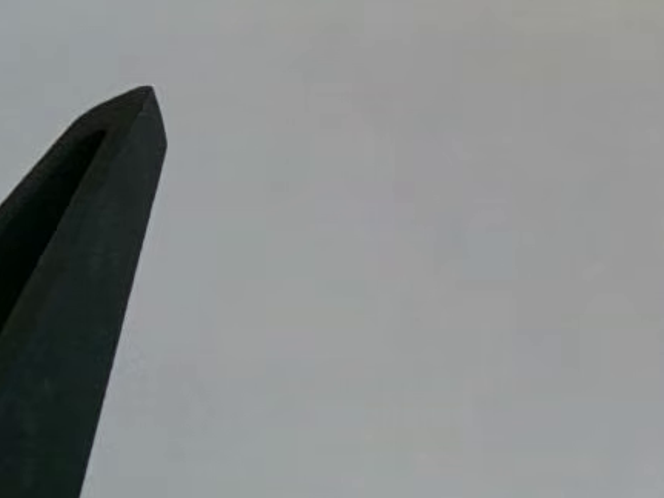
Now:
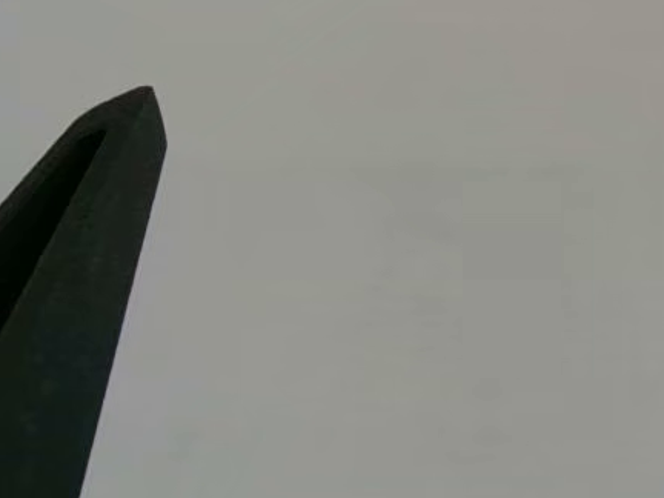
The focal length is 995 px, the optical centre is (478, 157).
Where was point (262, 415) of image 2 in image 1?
[296, 359]
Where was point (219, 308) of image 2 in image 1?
[251, 249]
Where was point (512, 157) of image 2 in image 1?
[543, 88]
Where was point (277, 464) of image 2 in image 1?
[312, 408]
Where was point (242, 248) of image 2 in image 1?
[272, 186]
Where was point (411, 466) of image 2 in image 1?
[441, 411]
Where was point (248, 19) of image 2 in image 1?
out of view
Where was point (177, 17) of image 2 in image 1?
out of view
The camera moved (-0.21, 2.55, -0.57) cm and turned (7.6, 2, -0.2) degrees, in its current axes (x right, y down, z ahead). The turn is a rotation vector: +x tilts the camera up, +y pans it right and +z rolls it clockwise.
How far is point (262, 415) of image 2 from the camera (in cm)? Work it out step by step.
Match in image 1: (296, 359)
Lens distortion: small
Corrected for the turn = (296, 359) rotated by (-7.6, -2, 0.2) degrees = (251, 502)
Shift in y = 502 - 415 = 87 px
Pixels from centre = 502 - 157 = 345 px
Depth = (focal length * move down - pixels from centre * move ahead) / shift = (995 * 2.55 - 345 * (-0.57)) / 87 = (2537.25 - (-196.65)) / 87 = 2733.9 / 87 = 31.4 cm
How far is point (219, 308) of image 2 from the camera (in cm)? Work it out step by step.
Match in image 1: (251, 249)
Lens distortion: small
Corrected for the turn = (251, 249) rotated by (-7.6, -2, 0.2) degrees = (208, 385)
Shift in y = 385 - 308 = 77 px
Pixels from centre = 385 - 157 = 228 px
Depth = (focal length * move down - pixels from centre * move ahead) / shift = (995 * 2.55 - 228 * (-0.57)) / 77 = (2537.25 - (-129.96)) / 77 = 2667.21 / 77 = 34.6 cm
